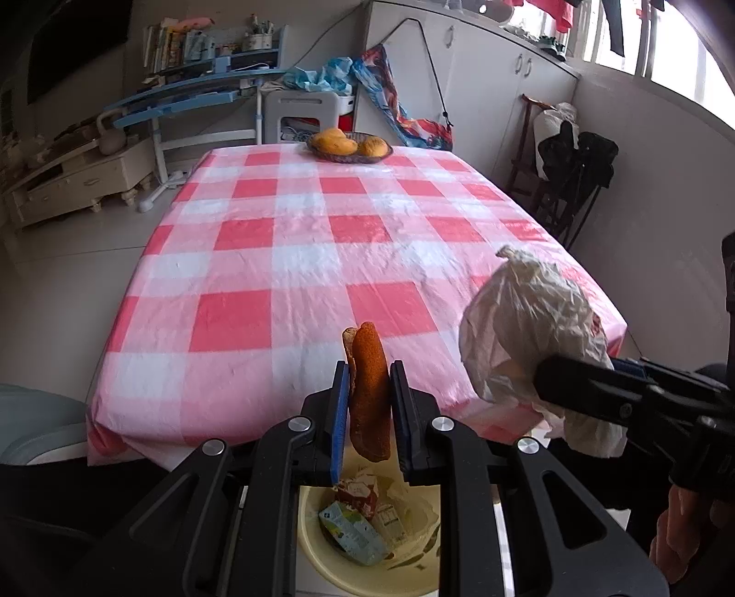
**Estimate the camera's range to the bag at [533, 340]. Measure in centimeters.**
It's roughly 9 cm from the lens.

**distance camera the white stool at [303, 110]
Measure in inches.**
It's roughly 40 in from the lens.

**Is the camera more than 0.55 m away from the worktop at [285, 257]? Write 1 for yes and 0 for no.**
0

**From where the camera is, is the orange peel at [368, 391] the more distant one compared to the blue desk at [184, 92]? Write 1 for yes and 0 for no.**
0

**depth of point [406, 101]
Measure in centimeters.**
I'd say 104 cm.

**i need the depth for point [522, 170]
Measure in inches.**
Around 47 in.

